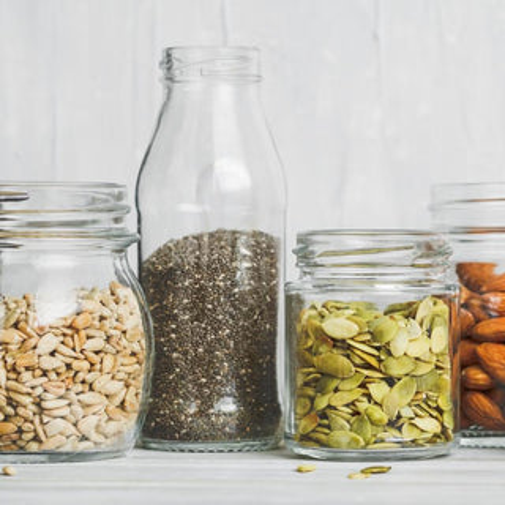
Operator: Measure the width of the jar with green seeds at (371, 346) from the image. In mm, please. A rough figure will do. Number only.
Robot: 69
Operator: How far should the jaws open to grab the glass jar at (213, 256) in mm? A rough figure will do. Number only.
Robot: 60
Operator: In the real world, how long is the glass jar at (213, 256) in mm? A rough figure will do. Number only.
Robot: 173
